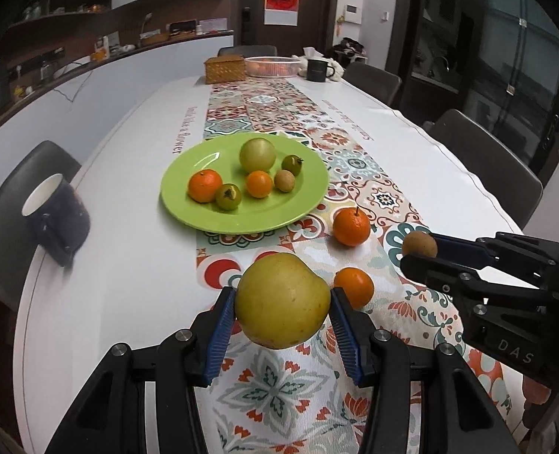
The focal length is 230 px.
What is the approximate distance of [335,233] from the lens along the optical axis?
0.758ft

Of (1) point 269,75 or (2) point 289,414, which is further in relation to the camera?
(1) point 269,75

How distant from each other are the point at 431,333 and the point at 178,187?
33.2cm

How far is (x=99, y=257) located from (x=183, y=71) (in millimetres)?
1913

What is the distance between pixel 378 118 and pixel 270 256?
0.599m

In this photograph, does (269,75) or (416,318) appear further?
(269,75)

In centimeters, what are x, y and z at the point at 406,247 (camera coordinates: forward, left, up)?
(14.0, -8.7, -1.4)

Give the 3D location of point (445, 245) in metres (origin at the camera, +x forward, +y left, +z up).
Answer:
(0.133, -0.119, -0.012)

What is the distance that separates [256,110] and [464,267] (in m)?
0.535

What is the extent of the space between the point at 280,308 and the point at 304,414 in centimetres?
11.0

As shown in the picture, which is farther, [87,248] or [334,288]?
[87,248]

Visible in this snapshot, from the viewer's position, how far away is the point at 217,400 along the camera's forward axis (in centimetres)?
13.3

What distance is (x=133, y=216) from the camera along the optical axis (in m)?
0.258

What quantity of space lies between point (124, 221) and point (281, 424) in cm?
28.8

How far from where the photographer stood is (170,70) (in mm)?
1409

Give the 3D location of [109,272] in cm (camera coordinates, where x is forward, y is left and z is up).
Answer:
(20.0, 19.0, -4.8)

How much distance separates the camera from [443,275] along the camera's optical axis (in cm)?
10.6

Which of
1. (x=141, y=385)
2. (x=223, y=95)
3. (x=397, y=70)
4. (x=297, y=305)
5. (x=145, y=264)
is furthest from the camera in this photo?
(x=397, y=70)

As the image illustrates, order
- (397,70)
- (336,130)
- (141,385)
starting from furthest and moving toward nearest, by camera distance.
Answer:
(397,70) > (336,130) > (141,385)

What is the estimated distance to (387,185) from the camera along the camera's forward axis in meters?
0.321

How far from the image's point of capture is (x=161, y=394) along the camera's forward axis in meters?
0.047

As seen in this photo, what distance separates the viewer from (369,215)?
27.3cm

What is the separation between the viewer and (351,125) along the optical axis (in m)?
0.477
